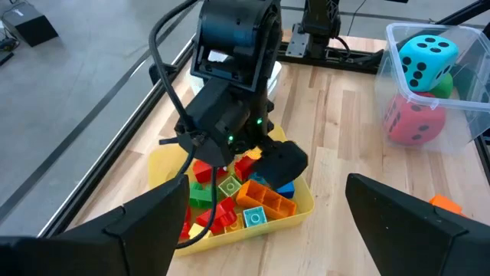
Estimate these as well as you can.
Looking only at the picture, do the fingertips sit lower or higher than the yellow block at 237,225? higher
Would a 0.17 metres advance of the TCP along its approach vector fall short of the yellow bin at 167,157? yep
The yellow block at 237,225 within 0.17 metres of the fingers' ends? nope
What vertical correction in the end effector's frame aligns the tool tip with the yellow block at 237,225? down by 0.213 metres
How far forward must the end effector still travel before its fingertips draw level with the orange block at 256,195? approx. 0.265 metres
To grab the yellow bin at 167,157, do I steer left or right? left
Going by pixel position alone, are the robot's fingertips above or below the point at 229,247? above
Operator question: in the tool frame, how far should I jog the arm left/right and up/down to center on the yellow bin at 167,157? left by 0.164 metres, down by 0.138 metres
